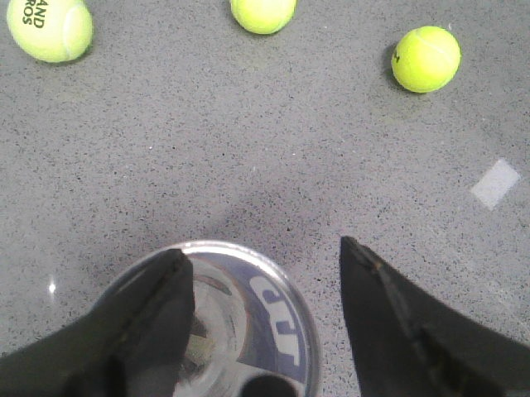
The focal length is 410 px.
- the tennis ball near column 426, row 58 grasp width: 6 centimeters.
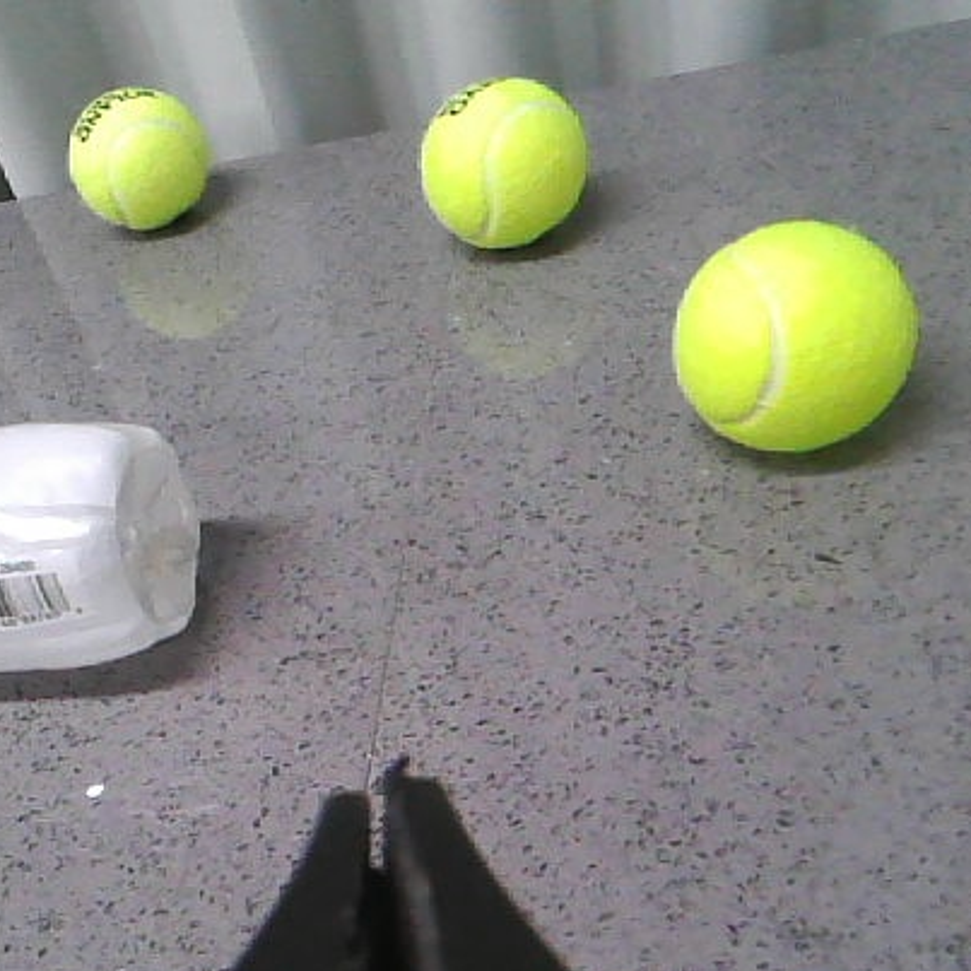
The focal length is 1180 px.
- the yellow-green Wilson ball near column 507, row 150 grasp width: 7 centimeters.
